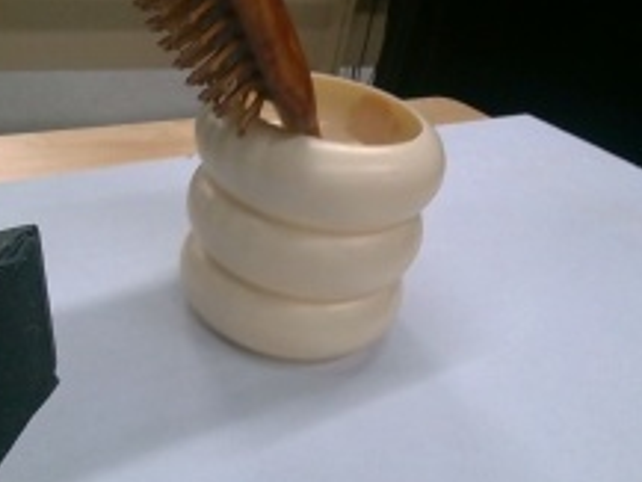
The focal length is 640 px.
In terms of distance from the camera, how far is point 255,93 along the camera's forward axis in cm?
21.9

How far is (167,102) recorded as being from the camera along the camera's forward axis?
222.7 cm

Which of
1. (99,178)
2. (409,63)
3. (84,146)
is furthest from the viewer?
(409,63)

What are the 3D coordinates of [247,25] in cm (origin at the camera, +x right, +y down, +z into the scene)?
(-2.2, -6.5, 19.1)

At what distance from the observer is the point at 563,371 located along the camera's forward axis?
12.22 inches

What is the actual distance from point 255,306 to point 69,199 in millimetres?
152

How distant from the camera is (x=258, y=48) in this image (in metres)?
0.20

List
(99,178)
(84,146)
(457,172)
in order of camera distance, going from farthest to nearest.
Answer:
(457,172) → (84,146) → (99,178)

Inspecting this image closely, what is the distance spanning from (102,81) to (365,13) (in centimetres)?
100.9

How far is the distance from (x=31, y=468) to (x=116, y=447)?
0.03 metres

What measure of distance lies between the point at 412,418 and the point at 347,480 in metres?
0.05

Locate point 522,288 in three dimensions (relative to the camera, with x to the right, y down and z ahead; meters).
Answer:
(0.114, 0.027, 0.369)

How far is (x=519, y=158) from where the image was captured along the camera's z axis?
54.7 centimetres

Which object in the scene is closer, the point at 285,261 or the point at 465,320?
the point at 285,261

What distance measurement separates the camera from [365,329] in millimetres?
277

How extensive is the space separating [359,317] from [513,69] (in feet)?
4.21

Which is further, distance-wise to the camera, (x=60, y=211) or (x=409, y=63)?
(x=409, y=63)

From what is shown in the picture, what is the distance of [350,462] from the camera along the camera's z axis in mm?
236

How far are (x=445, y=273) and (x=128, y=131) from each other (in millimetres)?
259

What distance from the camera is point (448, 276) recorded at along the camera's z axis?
365mm

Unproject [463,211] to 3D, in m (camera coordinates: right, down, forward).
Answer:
(0.097, -0.020, 0.443)

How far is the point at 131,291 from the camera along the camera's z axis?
0.956 ft

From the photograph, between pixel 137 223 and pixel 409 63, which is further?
pixel 409 63
